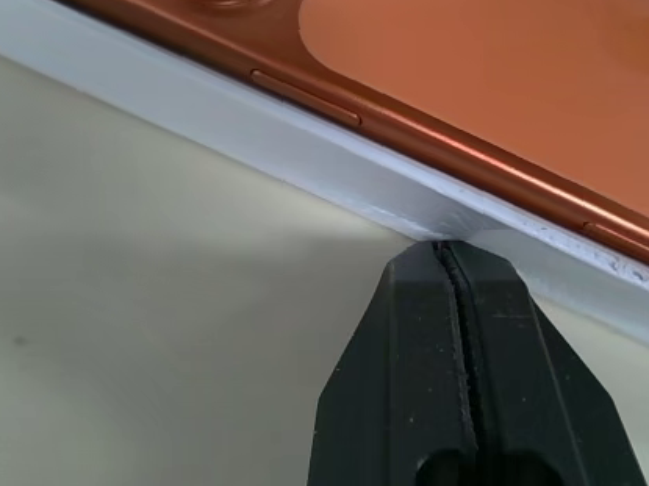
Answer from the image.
[request] What's the camera depth reading for the spot at pixel (321, 450) in cm?
[reply] Relative to the camera, the spot at pixel (321, 450) sits at a depth of 6.2 centimeters.
[request] What's the camera depth reading for the spot at pixel (19, 428) in cm?
[reply] Relative to the camera, the spot at pixel (19, 428) sits at a depth of 8.6 centimeters.
[request] What's the camera depth reading for the spot at pixel (604, 35) in cm?
[reply] Relative to the camera, the spot at pixel (604, 35) sits at a depth of 10.1 centimeters.
[request] What's the camera depth reading for the spot at pixel (96, 444) in cm?
[reply] Relative to the camera, the spot at pixel (96, 444) sits at a depth of 8.6 centimeters.
[request] What's the camera depth reading for the spot at pixel (243, 36) in cm?
[reply] Relative to the camera, the spot at pixel (243, 36) sits at a depth of 8.4 centimeters.
[request] What's the camera depth reading for the spot at pixel (138, 366) in cm?
[reply] Relative to the camera, the spot at pixel (138, 366) sits at a depth of 9.0 centimeters.
[request] Tell me the distance between the camera and the spot at pixel (100, 174). I need it in cm.
[reply] The camera depth at the spot at pixel (100, 174) is 9.8 centimeters.
[request] For the log: distance between the spot at pixel (96, 444) and the spot at pixel (604, 35) in cm?
[reply] The distance of the spot at pixel (96, 444) from the spot at pixel (604, 35) is about 10.2 centimeters.
